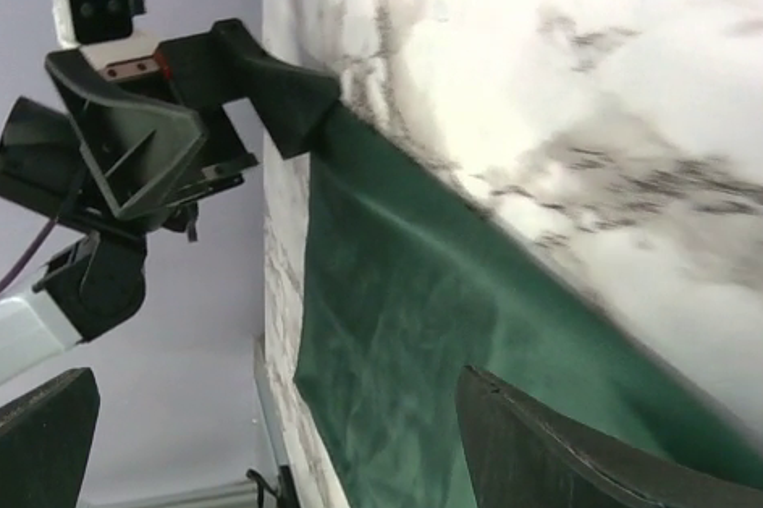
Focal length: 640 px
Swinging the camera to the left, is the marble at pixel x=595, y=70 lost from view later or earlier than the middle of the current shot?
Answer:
earlier
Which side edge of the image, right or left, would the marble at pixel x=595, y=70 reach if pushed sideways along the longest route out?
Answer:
left
